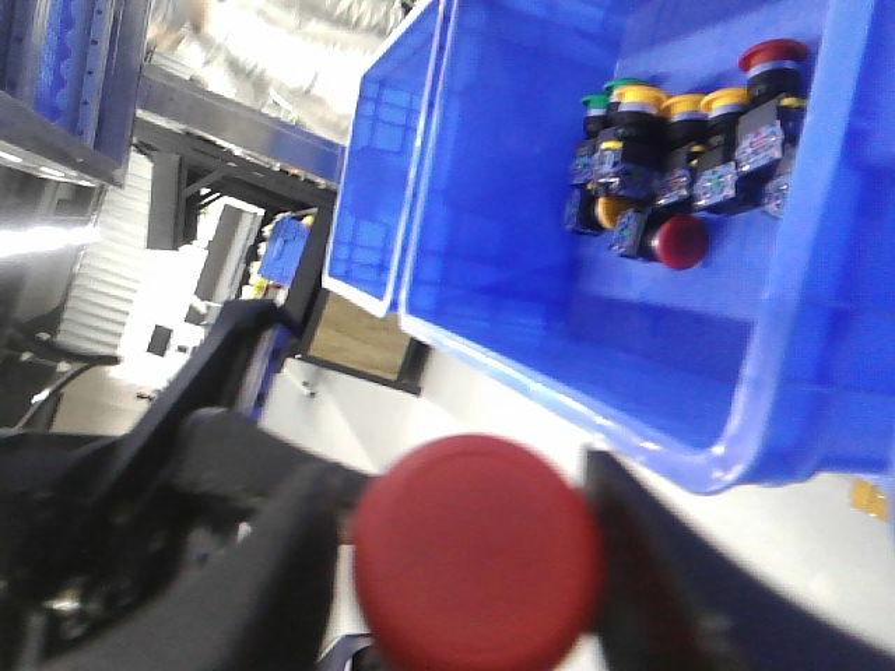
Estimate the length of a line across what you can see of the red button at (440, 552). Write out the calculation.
True size ≈ 3.3 cm
Edge pixels: (354, 552), (599, 552)
Size in pixels = 599 − 354 = 245 px
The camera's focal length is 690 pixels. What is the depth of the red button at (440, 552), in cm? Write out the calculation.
Depth = focal length × true size / size in pixels = 690 × 3.3 / 245 = 9.3 cm
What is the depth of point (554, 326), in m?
0.638
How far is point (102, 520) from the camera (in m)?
0.162
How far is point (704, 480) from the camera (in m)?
0.232
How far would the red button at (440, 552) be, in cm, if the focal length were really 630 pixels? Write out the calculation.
Depth = focal length × true size / size in pixels = 630 × 3.3 / 245 = 8.5 cm
